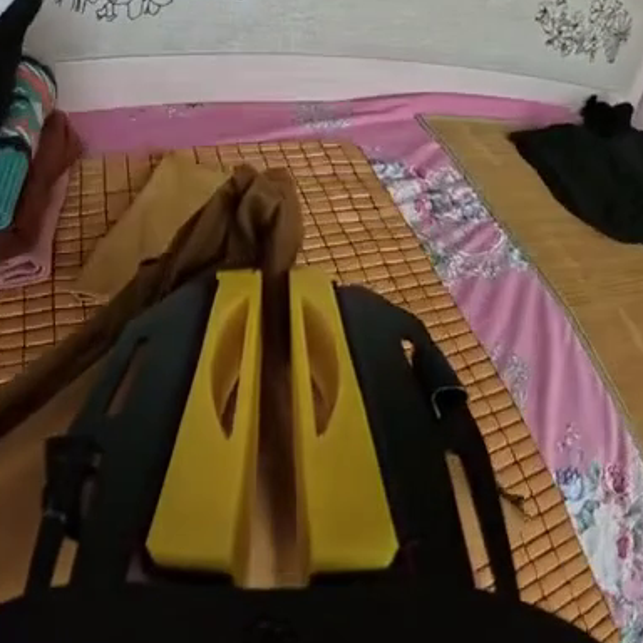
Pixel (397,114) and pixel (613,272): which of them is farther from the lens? pixel (397,114)
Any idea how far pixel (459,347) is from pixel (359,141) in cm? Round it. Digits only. 51
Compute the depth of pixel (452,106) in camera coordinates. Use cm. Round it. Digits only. 111
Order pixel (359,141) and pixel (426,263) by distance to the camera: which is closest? pixel (426,263)
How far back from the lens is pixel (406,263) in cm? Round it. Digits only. 78
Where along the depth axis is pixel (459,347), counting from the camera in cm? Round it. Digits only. 70
